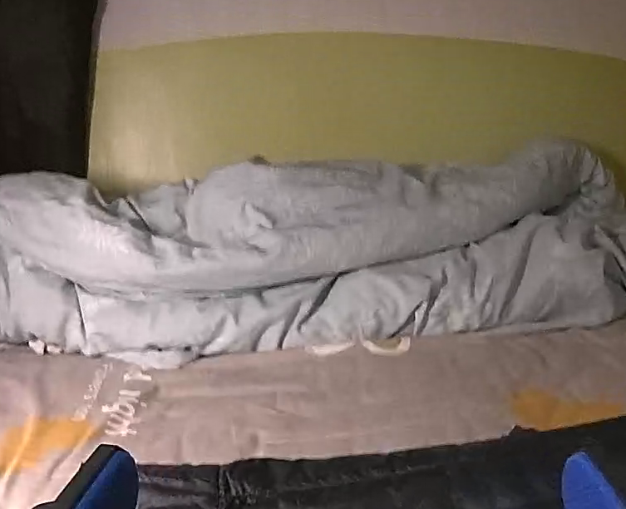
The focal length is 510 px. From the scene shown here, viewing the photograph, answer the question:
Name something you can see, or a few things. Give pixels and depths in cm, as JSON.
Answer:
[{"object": "crumpled grey duvet", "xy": [225, 256], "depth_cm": 70.8}, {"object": "grey printed bed sheet", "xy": [269, 395], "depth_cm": 61.4}]

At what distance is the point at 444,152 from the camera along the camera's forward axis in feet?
3.668

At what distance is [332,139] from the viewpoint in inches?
42.84

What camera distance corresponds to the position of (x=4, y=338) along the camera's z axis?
72.9cm

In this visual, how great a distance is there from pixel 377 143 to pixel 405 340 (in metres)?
0.529

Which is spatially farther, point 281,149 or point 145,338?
point 281,149

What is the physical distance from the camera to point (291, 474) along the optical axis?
29.1cm

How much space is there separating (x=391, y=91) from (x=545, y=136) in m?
0.361

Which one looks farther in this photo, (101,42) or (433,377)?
(101,42)

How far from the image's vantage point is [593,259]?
76.2 cm

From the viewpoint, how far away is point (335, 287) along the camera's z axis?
2.439 feet

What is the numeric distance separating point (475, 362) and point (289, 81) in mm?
714

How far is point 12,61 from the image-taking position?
35.70 inches

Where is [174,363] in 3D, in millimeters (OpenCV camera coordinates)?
(-192, 146, 678)

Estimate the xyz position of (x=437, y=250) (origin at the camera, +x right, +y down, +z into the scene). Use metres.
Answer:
(0.193, -0.007, 0.779)

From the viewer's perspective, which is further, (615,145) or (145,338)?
(615,145)

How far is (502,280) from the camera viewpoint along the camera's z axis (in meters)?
0.748

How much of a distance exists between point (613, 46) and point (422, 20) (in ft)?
1.825
